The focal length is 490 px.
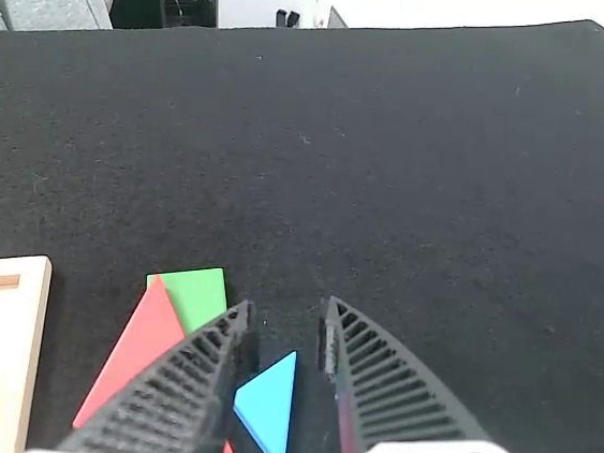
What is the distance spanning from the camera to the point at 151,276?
20.6 centimetres

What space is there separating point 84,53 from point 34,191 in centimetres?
13.2

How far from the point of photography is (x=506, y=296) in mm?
235

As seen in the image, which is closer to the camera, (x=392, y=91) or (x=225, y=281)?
(x=225, y=281)

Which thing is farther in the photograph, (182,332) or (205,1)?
(205,1)

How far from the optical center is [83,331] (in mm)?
206

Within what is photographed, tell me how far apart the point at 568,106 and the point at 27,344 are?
0.350m

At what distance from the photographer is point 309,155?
0.946 ft

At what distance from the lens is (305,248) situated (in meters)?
0.244

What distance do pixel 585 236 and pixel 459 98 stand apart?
12.6 cm

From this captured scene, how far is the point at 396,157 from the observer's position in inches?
11.54

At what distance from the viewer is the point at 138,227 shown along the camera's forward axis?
9.61 inches

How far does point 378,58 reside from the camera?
0.361 metres

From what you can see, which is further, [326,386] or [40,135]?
[40,135]

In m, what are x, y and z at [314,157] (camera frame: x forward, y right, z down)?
(0.287, 0.008, -0.041)

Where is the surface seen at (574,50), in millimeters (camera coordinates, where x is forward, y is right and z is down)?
(389, 214, -138)

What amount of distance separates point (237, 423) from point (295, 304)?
58mm

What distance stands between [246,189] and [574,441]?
0.615 feet

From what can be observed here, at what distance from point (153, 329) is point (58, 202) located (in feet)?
0.346

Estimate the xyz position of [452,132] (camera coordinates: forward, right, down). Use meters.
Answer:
(0.312, 0.095, -0.060)

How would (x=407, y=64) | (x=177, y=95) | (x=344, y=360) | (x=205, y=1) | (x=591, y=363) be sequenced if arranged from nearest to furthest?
(x=344, y=360) < (x=591, y=363) < (x=177, y=95) < (x=407, y=64) < (x=205, y=1)

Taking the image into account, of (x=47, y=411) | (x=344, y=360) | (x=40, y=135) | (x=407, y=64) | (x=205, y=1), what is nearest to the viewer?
(x=344, y=360)

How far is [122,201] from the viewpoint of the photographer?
0.254 metres
